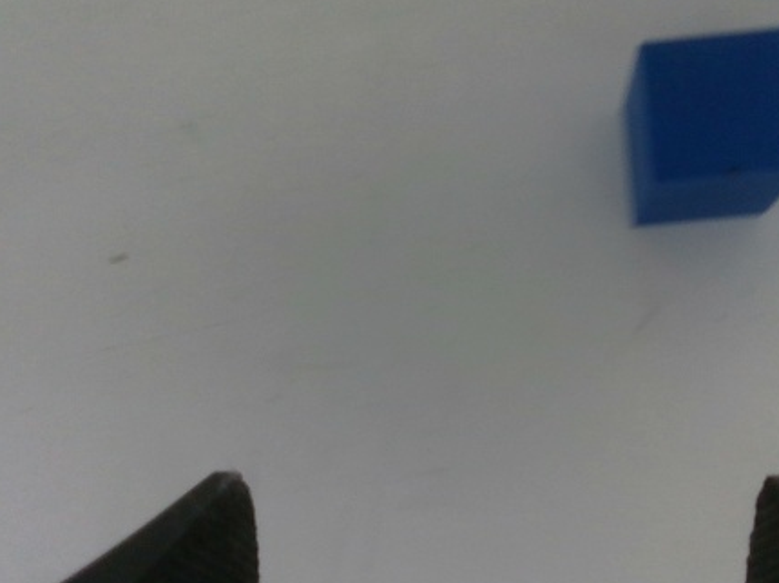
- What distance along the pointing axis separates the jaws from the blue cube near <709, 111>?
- 18.5 cm
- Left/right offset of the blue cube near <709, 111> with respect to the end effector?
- 7.7 cm to the right
